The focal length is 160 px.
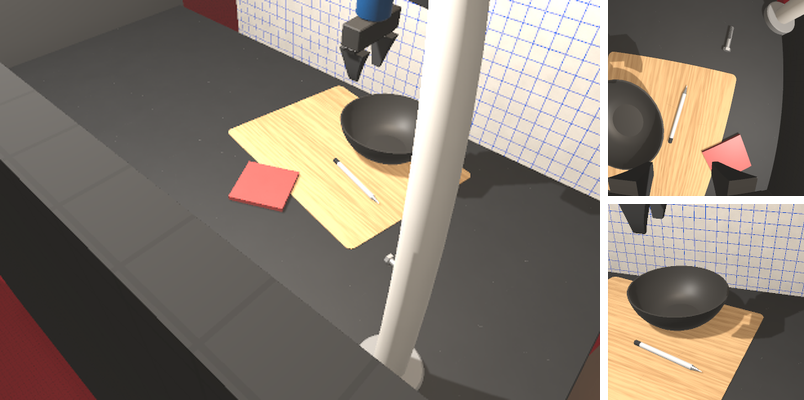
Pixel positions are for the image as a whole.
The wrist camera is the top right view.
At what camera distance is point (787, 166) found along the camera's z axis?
2.192 ft

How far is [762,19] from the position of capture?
364 mm

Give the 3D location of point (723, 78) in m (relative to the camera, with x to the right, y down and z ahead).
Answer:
(0.040, -0.044, 0.363)

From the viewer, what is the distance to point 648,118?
1.123ft

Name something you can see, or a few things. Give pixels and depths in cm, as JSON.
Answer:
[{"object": "bolt", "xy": [728, 40], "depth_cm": 34.6}, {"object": "pen", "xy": [677, 115], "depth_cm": 34.9}, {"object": "tile", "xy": [728, 153], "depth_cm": 37.5}, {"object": "bowl", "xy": [621, 124], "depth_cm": 33.8}]

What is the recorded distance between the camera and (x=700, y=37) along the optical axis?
0.349m

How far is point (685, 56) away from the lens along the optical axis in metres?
0.349

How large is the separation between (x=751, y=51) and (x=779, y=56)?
8.4cm

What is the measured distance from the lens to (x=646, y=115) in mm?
342

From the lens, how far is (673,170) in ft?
1.216

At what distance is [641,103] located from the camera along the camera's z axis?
333 millimetres

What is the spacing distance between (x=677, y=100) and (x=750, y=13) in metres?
0.283

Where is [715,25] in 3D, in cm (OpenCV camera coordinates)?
(2.7, -17.0, 35.1)
